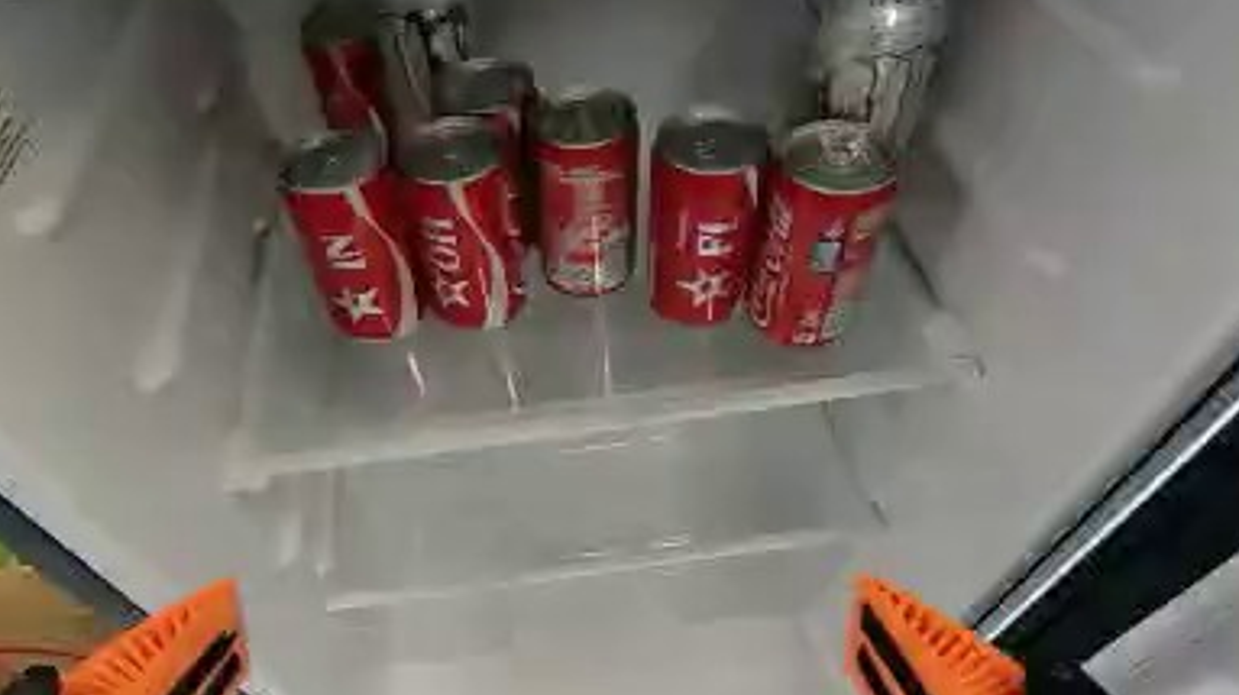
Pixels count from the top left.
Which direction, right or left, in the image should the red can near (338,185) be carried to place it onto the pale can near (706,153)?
Right
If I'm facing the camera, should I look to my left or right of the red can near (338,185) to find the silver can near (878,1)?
Left
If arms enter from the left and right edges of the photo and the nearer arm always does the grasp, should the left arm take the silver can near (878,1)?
No
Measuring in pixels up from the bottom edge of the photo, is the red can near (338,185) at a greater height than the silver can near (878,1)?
No
